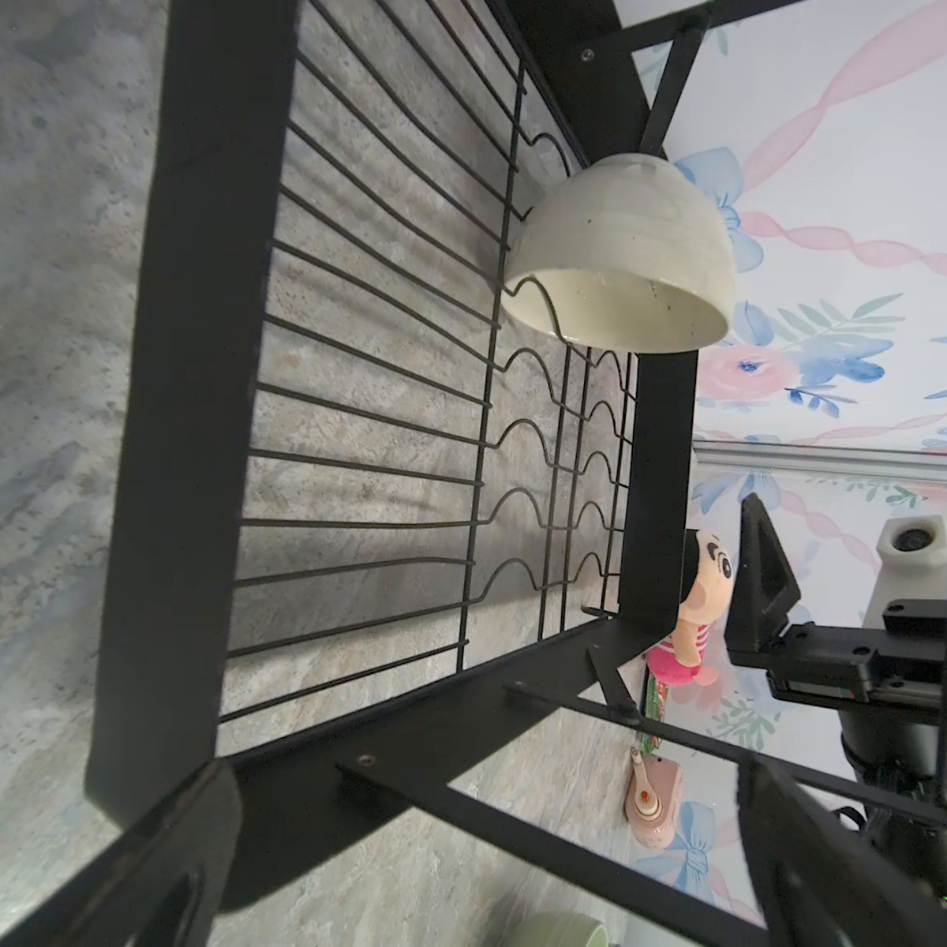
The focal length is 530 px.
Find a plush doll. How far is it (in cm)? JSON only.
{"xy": [677, 665], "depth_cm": 62.3}
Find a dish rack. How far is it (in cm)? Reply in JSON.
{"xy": [424, 199], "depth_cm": 22.4}
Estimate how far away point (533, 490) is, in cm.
33.1
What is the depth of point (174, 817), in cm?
7.7
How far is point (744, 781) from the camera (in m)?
0.096
